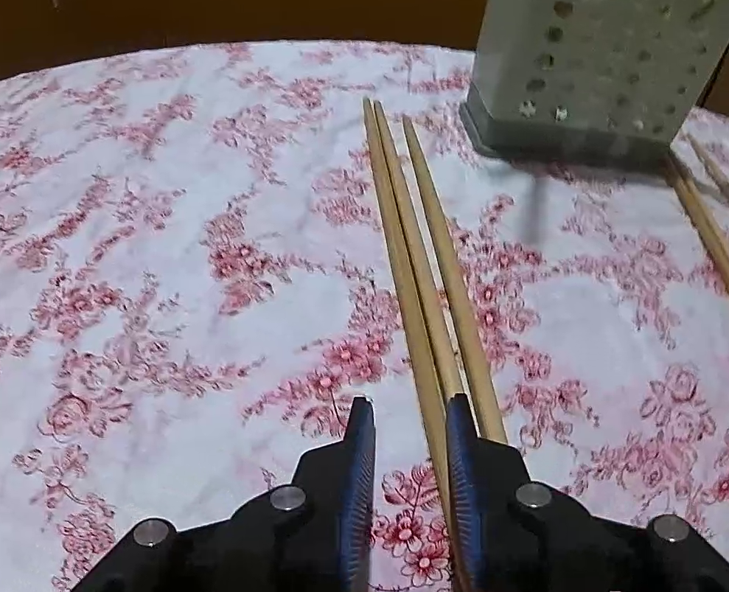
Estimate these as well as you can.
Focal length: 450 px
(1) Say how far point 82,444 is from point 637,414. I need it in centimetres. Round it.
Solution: roughly 19 cm
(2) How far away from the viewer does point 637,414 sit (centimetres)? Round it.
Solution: roughly 14 cm
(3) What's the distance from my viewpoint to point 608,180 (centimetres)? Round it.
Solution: roughly 22 cm
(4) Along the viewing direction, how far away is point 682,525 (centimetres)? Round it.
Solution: roughly 6 cm
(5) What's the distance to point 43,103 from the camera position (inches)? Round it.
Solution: roughly 10 in
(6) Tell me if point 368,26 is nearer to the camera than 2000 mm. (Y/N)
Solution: Y
